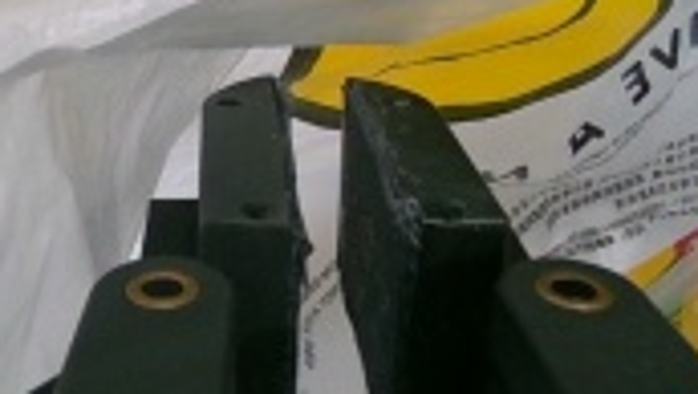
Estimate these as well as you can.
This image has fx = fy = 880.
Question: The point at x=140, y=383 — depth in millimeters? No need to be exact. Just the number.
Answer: 63

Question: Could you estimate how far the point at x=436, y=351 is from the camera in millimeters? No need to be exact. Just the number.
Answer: 84

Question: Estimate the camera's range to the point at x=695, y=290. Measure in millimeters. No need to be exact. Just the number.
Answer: 195

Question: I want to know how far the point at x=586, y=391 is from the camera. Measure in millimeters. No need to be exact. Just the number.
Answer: 67

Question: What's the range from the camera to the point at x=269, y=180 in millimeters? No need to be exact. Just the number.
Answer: 87

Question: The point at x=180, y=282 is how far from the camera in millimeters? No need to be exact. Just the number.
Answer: 74

